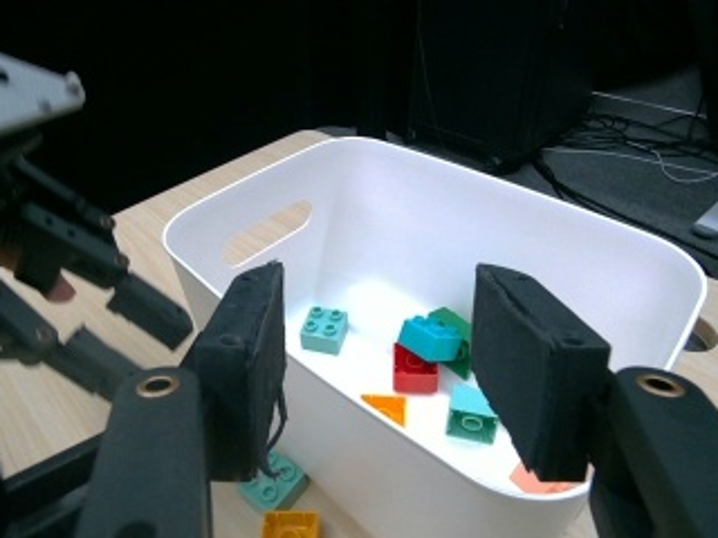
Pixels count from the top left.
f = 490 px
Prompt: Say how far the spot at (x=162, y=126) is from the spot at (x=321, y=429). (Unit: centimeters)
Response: 104.0 centimeters

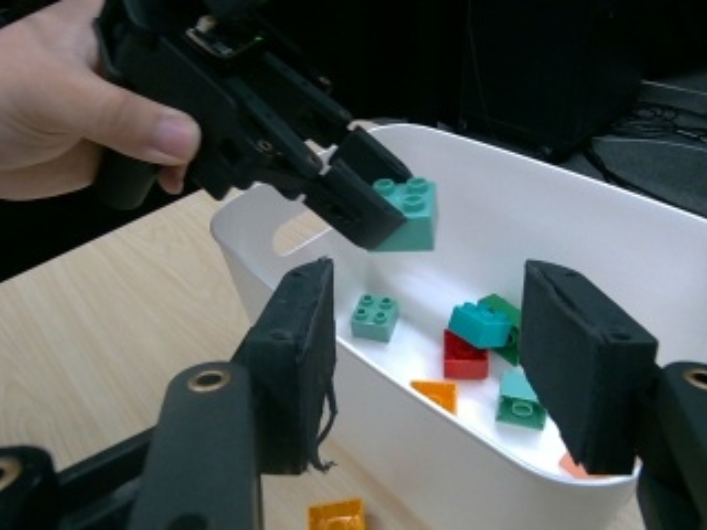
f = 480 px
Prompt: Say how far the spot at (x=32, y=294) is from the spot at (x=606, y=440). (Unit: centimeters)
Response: 55.3 centimeters

